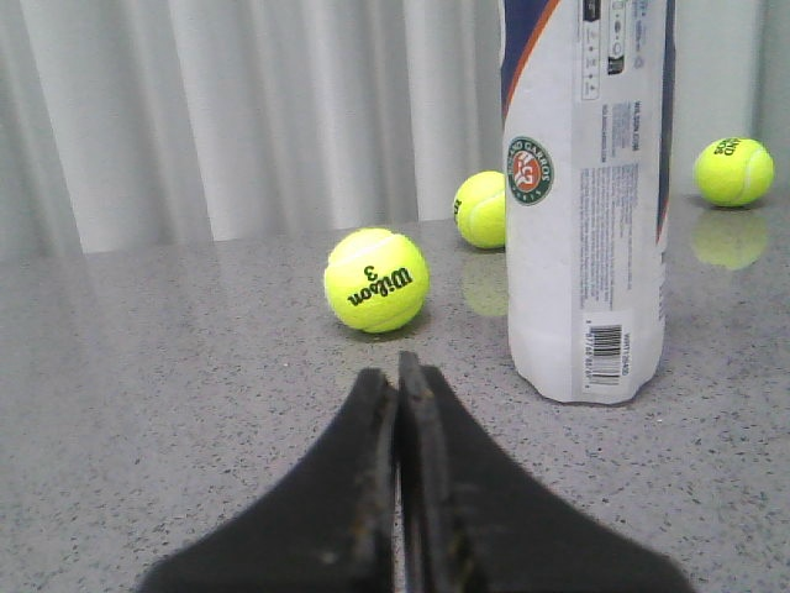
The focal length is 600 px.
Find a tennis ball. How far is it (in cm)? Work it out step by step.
Position in the image: (377, 277)
Edge pixels: (362, 330), (389, 231)
Span in pixels = sqrt((389 - 362)**2 + (330 - 231)**2) = 103 px
Actual span ~ 6.5 cm
Depth = focal length * actual span / span in pixels = 600 * 6.5 / 103 = 37.9 cm
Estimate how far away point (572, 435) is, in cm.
27.5
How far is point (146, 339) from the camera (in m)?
0.430
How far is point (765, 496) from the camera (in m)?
0.228
